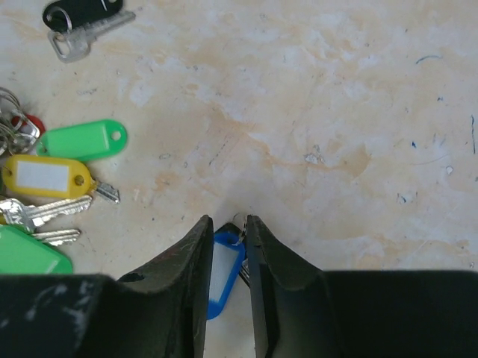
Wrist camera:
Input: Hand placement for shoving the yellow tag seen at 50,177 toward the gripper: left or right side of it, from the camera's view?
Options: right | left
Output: left
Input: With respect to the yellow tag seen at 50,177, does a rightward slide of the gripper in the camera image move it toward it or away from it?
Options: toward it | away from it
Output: away from it
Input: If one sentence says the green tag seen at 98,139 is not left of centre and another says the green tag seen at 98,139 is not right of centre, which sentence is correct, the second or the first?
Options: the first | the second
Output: the second
